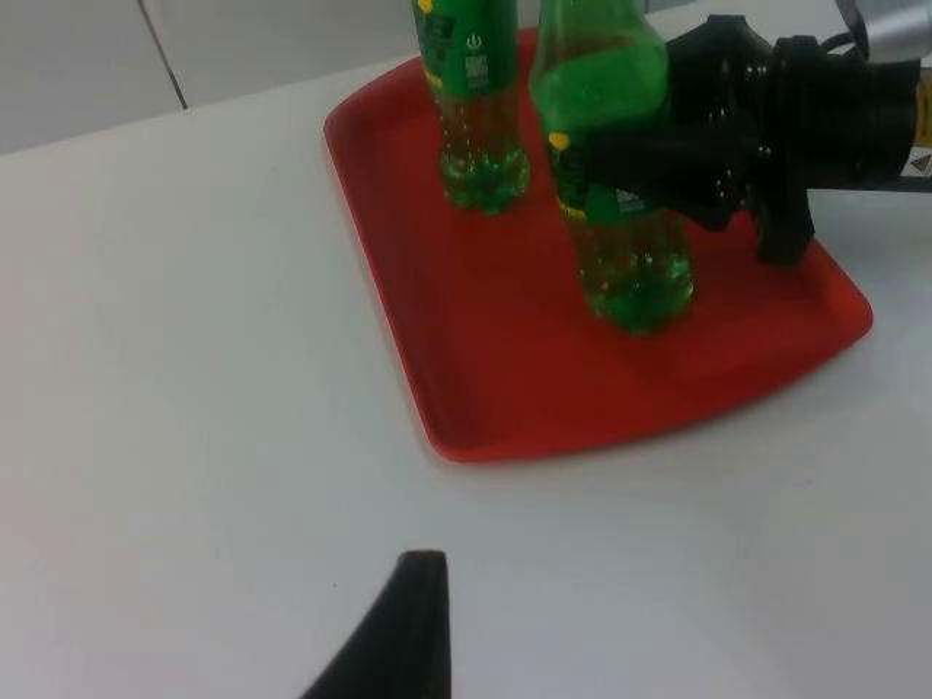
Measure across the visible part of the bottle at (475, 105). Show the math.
True size ≈ 4.9 cm
Opposite edges: (435, 108), (517, 102)
Apparent size = √((517 − 435)² + (108 − 102)²) = 82 px
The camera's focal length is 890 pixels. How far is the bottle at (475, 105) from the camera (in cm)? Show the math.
Distance = focal length × true size / apparent size = 890 × 4.9 / 82 = 53.2 cm
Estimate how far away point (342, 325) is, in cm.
55.0
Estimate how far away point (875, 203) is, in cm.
57.0
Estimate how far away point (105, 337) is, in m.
0.564
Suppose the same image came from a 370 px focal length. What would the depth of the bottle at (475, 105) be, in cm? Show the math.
Distance = focal length × true size / apparent size = 370 × 4.9 / 82 = 22.1 cm
